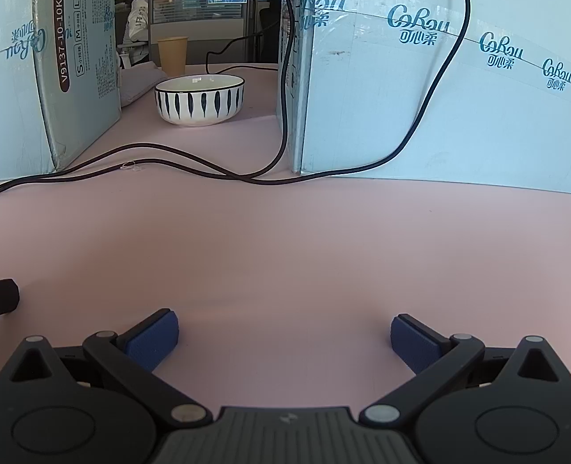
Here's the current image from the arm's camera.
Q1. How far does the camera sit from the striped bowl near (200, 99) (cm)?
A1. Around 32.1 centimeters.

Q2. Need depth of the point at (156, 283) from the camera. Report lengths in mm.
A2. Around 165 millimeters.

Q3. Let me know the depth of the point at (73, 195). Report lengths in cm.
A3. Around 23.0 centimeters.

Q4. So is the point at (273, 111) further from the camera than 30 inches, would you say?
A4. No.

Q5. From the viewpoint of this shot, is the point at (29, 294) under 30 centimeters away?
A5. Yes.

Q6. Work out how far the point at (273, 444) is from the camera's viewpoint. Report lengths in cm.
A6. Around 4.7 centimeters.

